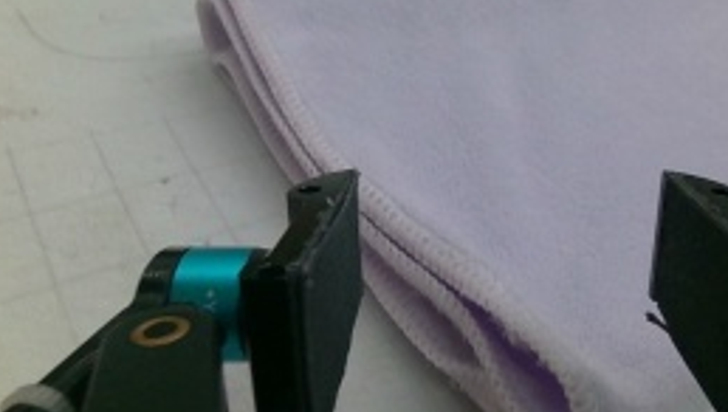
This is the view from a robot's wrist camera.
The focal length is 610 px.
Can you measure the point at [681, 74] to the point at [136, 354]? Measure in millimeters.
roughly 259 millimetres

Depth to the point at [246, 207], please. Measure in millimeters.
roughly 172 millimetres

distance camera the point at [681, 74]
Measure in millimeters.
roughly 254 millimetres

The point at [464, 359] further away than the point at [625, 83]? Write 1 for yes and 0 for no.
0

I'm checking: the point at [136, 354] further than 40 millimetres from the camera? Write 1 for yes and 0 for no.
1

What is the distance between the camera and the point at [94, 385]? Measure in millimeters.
roughly 64 millimetres

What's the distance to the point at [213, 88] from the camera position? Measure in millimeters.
roughly 206 millimetres

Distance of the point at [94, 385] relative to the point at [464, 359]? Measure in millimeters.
roughly 86 millimetres

